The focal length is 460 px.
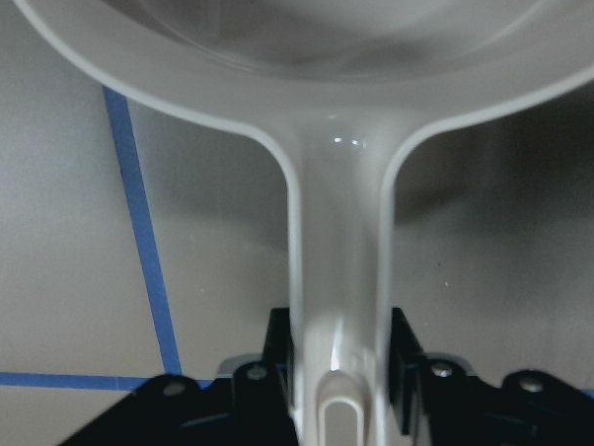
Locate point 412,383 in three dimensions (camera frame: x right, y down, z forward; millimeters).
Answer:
(29, 40, 115)

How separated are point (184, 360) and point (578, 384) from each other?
0.199m

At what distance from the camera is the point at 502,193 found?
193 millimetres

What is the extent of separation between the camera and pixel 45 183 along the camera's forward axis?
0.215m

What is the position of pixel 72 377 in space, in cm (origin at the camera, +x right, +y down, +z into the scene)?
(-12.5, 8.6, 26.0)

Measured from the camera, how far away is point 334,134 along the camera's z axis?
0.494 feet

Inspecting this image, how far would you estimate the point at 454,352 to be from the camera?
0.738 feet

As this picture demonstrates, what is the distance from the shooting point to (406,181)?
0.195 m

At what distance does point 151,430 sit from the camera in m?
0.092

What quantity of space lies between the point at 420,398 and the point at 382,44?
0.419ft

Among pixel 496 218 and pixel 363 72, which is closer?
pixel 363 72

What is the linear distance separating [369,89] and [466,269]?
0.321 ft

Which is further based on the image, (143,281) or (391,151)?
(143,281)

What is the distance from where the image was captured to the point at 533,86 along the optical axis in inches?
4.96

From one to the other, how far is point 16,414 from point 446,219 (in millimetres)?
270

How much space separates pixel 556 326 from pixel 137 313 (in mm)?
204

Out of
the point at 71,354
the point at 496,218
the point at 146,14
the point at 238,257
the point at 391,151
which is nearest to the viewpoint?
the point at 391,151

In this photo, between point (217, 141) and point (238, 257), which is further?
point (238, 257)

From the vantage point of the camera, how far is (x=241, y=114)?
0.146 metres

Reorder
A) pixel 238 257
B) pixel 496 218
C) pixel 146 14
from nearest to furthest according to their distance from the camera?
pixel 146 14
pixel 496 218
pixel 238 257

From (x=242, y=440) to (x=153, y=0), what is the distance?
0.508 feet

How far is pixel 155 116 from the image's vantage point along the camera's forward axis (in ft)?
0.649

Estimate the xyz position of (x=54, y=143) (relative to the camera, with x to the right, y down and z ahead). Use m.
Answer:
(-0.108, -0.036, 0.207)
